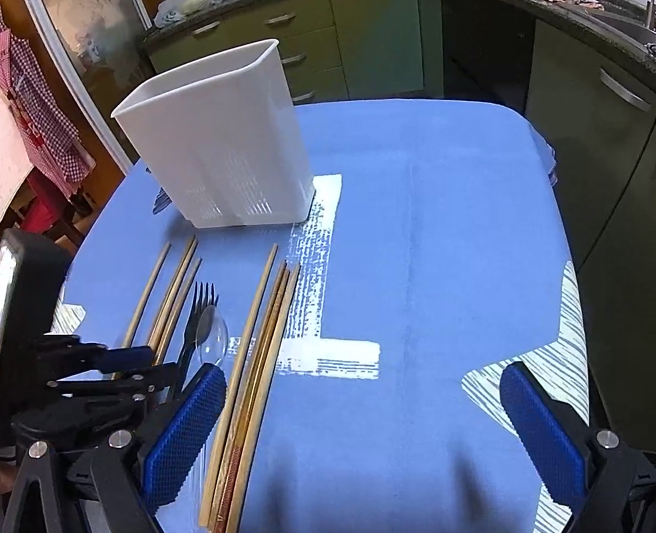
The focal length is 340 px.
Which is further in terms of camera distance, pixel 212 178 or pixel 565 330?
pixel 212 178

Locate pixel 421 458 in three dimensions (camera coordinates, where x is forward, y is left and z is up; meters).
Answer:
(0.178, -0.056, -0.119)

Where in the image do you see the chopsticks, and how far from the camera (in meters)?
(252,380), 0.232 meters

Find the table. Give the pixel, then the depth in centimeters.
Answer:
[443, 243], 26.4 centimeters

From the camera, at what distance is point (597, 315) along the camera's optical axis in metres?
0.632

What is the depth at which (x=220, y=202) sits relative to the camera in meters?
0.297

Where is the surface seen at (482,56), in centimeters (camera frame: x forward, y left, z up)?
(85.3, -48.1, 69.1)

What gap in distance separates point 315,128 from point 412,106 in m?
0.127

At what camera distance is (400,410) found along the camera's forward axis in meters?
0.200

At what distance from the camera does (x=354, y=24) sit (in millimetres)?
1254

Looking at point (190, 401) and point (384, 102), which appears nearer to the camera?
point (190, 401)

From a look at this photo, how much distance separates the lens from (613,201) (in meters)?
0.497

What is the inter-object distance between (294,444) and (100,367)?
154 millimetres

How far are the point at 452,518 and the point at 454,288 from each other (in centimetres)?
16.4

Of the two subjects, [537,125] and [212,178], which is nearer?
[212,178]

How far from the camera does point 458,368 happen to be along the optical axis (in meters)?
0.206

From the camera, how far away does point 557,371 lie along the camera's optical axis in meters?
0.183

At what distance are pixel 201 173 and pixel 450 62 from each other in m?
1.278

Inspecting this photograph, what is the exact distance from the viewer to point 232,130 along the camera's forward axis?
0.223 meters
